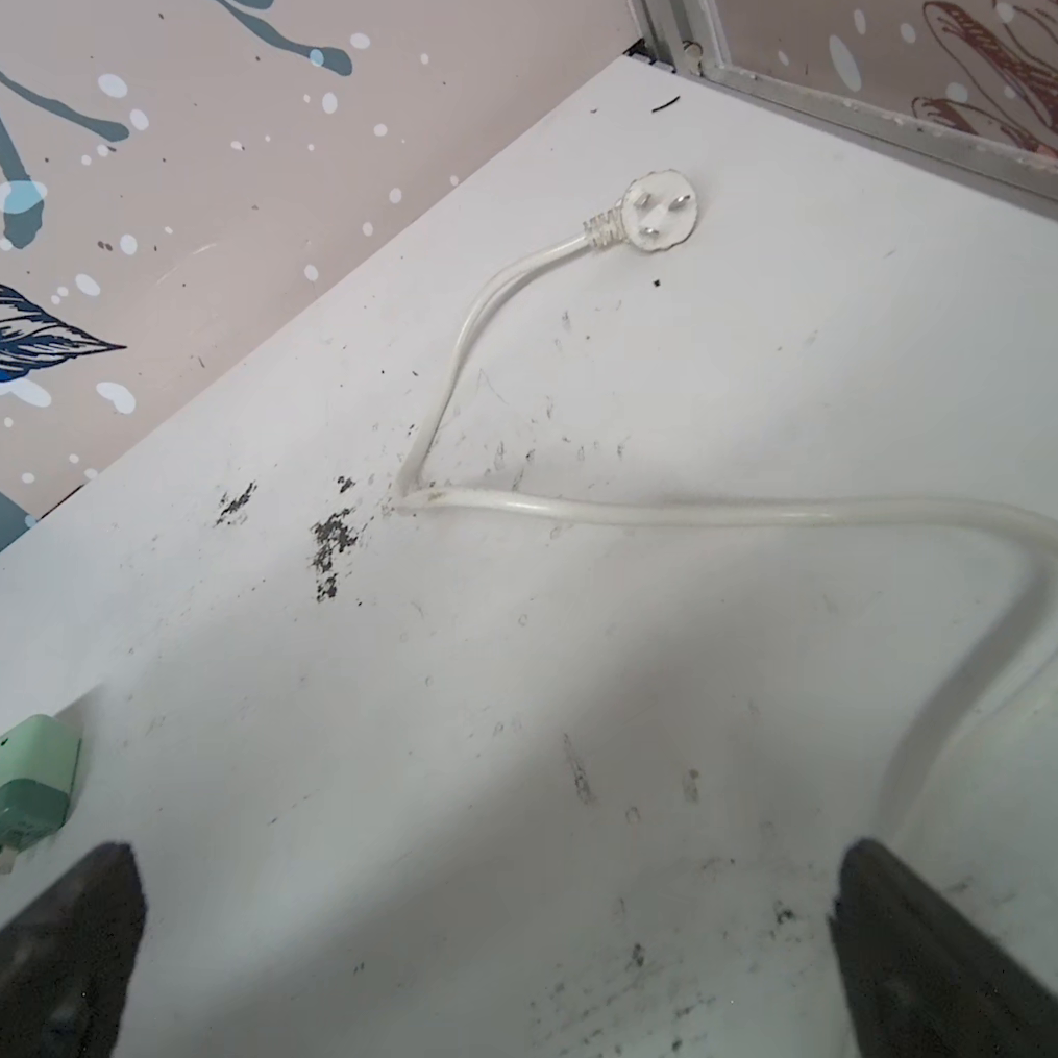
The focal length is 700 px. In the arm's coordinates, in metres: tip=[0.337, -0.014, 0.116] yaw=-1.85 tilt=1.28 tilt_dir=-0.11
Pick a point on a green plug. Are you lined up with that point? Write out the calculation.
Green plug: pixel (22, 782)
Where the gripper would land if it went straight down: (710, 1005)
Error right in the image: about -0.268 m
Error up in the image: about 0.092 m
Image right, in the arm's axes = (cos(yaw), sin(yaw)) = (cos(-1.85), sin(-1.85)) = (-0.276, -0.961)
Image up, in the arm's axes = (-sin(yaw), cos(yaw)) = (0.961, -0.276)
Move = error right * image right + error up * image up = -0.268 * (-0.276, -0.961) + 0.092 * (0.961, -0.276) = (0.162, 0.232) m
Goal = tip + move = (0.337, -0.014) + (0.162, 0.232) = (0.499, 0.218) m
Distance to move = sqrt(0.162^2 + 0.232^2) = 0.283 m
Lined up (within 0.02 m)? 0.283 >= 0.02, so no
